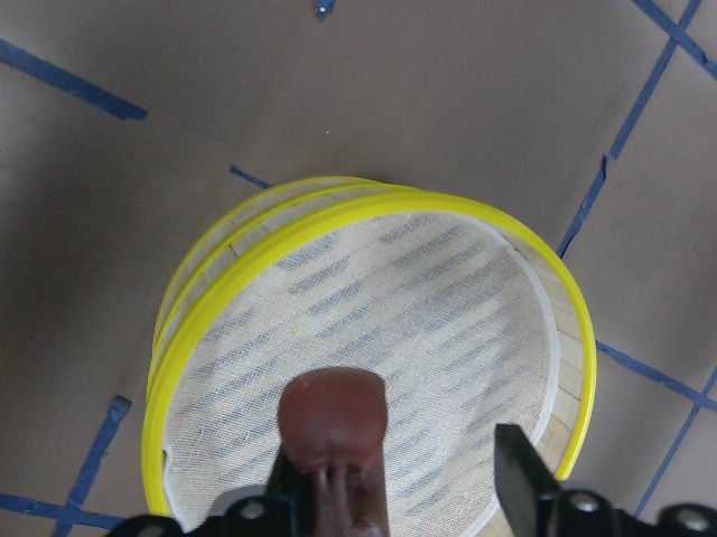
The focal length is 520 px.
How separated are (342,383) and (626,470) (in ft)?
1.557

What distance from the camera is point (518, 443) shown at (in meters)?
0.142

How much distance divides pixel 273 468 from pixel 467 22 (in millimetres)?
290

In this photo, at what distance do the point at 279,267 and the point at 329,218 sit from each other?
55 mm

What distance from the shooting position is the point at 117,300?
30.3cm

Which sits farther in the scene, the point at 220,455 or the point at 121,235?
the point at 121,235

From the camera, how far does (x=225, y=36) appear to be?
0.280 metres

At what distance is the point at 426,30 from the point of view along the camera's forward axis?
1.031ft

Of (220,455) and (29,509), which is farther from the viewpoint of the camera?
(29,509)

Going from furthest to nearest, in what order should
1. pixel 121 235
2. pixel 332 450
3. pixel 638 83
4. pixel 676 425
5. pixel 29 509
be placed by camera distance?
1. pixel 676 425
2. pixel 638 83
3. pixel 29 509
4. pixel 121 235
5. pixel 332 450

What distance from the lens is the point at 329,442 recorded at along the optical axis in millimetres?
132

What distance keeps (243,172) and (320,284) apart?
0.089 metres

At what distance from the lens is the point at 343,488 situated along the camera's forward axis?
127 millimetres

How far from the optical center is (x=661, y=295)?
44.9 cm

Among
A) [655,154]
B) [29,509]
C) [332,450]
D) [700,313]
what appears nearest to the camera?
[332,450]

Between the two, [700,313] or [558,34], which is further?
[700,313]

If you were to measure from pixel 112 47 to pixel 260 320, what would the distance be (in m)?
0.158

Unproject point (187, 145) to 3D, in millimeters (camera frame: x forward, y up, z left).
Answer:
(291, 69, 100)

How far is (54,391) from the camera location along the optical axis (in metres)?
0.307

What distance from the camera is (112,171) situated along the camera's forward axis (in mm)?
283

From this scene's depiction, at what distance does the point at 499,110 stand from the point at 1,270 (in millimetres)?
310

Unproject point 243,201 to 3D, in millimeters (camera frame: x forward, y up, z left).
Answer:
(309, 40, 73)

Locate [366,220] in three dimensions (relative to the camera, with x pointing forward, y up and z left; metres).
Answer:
(0.266, 0.025, 0.000)
